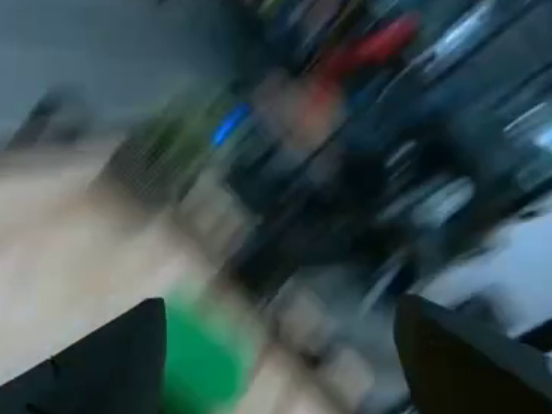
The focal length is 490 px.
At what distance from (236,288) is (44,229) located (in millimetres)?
368

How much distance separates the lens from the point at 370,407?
957 mm

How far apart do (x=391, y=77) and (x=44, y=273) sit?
2417 millimetres

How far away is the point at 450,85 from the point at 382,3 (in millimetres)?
546

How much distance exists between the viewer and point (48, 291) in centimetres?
55.2

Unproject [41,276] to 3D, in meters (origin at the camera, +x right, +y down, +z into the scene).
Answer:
(-0.280, 0.082, 0.555)

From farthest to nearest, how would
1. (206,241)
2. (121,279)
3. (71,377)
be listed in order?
(206,241) > (121,279) > (71,377)

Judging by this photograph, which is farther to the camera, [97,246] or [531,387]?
[97,246]

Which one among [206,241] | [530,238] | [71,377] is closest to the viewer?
[71,377]

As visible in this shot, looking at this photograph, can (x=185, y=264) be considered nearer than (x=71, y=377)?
No

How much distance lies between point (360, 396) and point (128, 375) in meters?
0.966

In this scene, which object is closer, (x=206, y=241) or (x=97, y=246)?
(x=97, y=246)

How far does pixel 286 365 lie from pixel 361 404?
8.35 inches

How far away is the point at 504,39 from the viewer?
255.7 cm

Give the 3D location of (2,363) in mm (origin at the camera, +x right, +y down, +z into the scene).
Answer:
(-274, 157, 456)

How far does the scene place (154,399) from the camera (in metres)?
0.091

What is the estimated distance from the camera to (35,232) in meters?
0.588

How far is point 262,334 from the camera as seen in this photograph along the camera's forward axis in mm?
841

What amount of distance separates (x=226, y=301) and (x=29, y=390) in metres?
0.774

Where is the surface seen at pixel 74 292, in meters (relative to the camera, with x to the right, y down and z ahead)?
(-0.250, 0.106, 0.579)

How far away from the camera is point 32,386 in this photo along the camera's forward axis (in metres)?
0.062

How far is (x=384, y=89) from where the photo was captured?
2698mm

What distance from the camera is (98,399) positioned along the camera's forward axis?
6.5 cm
